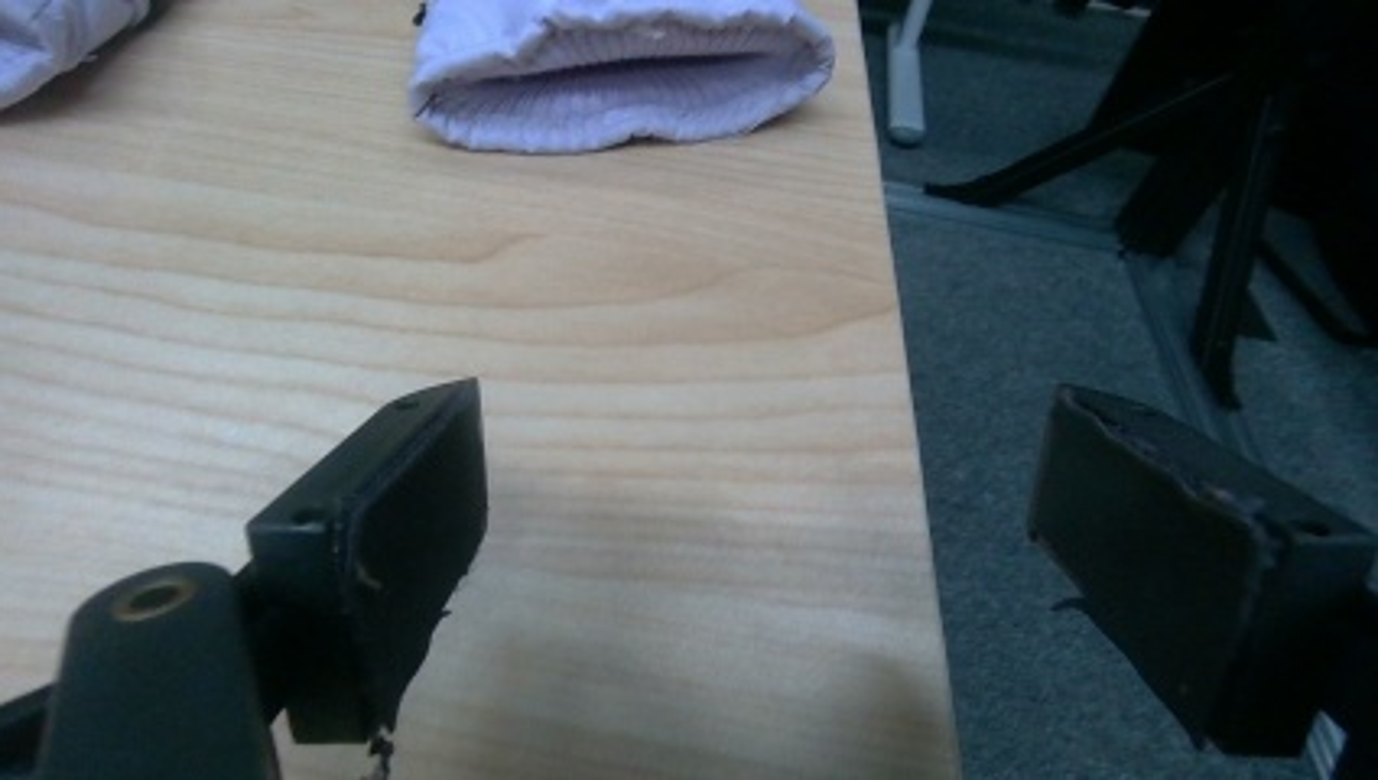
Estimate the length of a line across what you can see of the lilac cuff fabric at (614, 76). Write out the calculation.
True span ≈ 11.5 cm
Endpoints: (414, 76), (830, 76)
Apparent span = 830 − 414 = 416 px
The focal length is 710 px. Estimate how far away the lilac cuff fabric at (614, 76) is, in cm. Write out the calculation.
Distance = focal length × true span / apparent span = 710 × 11.5 / 416 = 19.6 cm
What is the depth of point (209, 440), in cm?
12.9
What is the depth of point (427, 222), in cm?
17.3
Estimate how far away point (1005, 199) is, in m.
1.259
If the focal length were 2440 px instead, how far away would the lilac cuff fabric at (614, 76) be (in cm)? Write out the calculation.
Distance = focal length × true span / apparent span = 2440 × 11.5 / 416 = 67.5 cm
